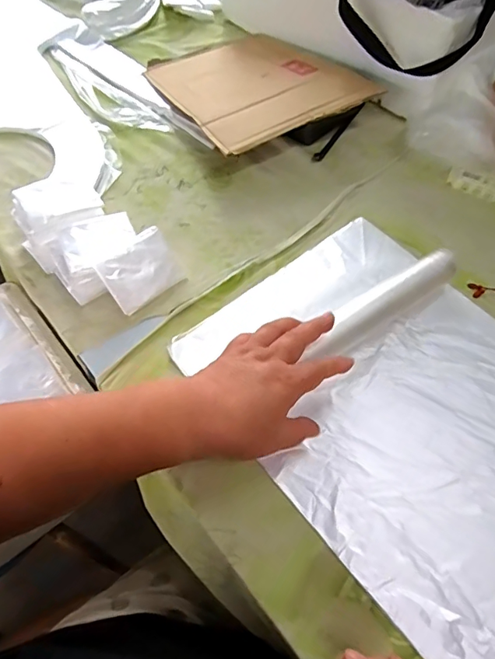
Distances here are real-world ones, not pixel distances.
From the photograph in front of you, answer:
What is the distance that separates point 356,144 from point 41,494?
0.609 meters

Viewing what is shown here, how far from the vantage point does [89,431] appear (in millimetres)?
314

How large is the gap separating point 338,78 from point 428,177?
7.66 inches

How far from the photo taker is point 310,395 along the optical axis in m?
0.465

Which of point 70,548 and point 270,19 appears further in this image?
point 270,19

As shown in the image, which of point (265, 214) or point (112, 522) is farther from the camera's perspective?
point (112, 522)

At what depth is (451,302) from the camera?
0.522 m

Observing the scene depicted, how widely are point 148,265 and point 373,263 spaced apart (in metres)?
0.265

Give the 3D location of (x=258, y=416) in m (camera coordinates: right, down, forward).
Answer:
(0.009, 0.067, 0.355)

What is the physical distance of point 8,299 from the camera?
23.97 inches

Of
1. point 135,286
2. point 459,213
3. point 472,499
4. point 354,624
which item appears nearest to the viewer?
point 354,624

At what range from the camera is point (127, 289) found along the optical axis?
1.686ft

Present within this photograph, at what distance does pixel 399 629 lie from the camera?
367mm

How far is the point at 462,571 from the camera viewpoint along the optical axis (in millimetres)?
387

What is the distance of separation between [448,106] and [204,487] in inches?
23.83

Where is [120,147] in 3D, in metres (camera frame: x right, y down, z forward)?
(-0.187, -0.268, 0.678)

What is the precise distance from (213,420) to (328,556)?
16.5 centimetres

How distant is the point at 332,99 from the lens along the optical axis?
633mm

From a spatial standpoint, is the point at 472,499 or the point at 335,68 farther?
the point at 335,68

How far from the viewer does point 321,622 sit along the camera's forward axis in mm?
369

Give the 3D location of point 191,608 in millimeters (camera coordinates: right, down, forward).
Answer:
(-54, 273, 453)

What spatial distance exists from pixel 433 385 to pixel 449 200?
274 millimetres

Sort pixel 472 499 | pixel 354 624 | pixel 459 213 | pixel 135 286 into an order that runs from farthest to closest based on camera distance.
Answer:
pixel 459 213 → pixel 135 286 → pixel 472 499 → pixel 354 624
